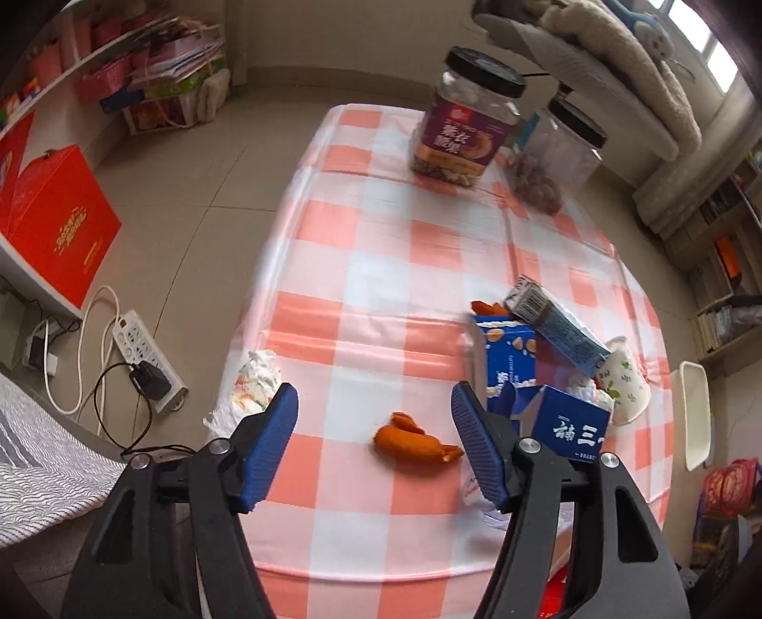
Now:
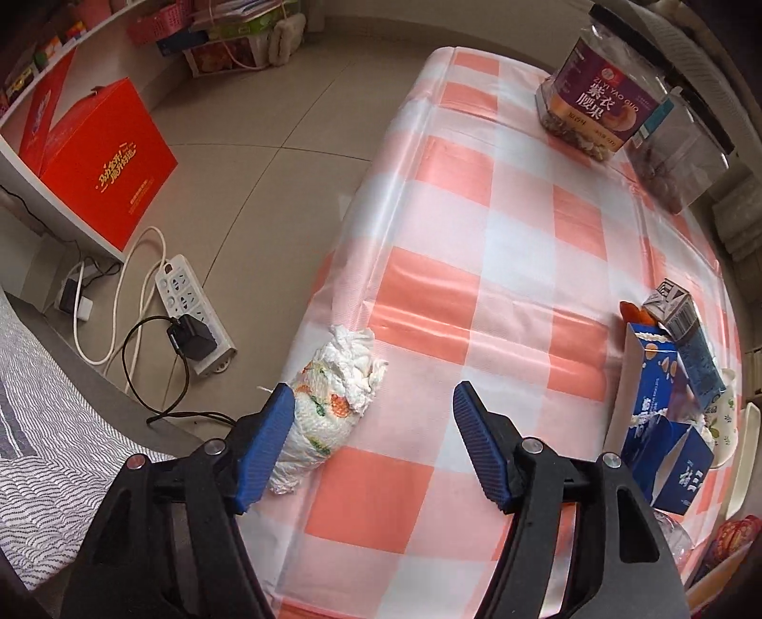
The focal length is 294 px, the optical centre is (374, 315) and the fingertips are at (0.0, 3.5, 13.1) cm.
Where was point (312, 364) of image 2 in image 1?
[245, 379]
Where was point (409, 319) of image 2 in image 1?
[292, 338]
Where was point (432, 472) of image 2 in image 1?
[322, 442]
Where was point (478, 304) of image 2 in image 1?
[341, 322]
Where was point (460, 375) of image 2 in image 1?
[332, 372]
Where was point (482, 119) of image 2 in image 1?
[356, 176]
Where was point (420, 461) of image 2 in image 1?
[312, 434]
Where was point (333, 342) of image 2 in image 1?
[259, 362]
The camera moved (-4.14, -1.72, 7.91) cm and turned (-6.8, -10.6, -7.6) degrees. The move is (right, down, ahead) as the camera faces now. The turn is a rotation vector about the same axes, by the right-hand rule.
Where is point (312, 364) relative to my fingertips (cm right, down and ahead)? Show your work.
In image 1: (245, 379)
Lens distortion: too large to triangulate
Depth by eye ≈ 13.7 cm
Right of the camera = (x - centre x) × depth / focal length = (312 - 374) × 13.7 / 294 = -2.9 cm
Down from the camera = (y - centre y) × depth / focal length = (364 - 315) × 13.7 / 294 = 2.3 cm
From the fingertips = (right, down, depth) - fingertips = (-2.9, 2.3, 13.7) - (0.0, 3.5, 13.1) = (-2.9, -1.2, 0.6) cm
Is that point where the fingertips would close? maybe
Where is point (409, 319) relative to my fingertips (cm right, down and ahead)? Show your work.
In image 1: (292, 338)
Lens distortion: small
Without the rotation = (292, 338) rotated by (6.8, 10.6, 7.6) degrees = (348, 296)
Disparity in x = 348 - 409 = -61 px
Pixels from centre = 348 - 374 = -26 px
Depth = (focal length × move right - pixels from centre × move ahead) / disparity = (294 × (-4.14) - (-26) × 7.91) / (-61) = (-1217.16 - (-205.66)) / (-61) = -1011.5 / (-61) = 16.6 cm
Right of the camera = (x - centre x) × depth / focal length = (409 - 374) × 16.6 / 294 = 2.0 cm
Down from the camera = (y - centre y) × depth / focal length = (319 - 315) × 16.6 / 294 = 0.2 cm
From the fingertips = (right, down, depth) - fingertips = (2.0, 0.2, 16.6) - (0.0, 3.5, 13.1) = (2.0, -3.3, 3.5) cm
Is that point where the fingertips would close? no
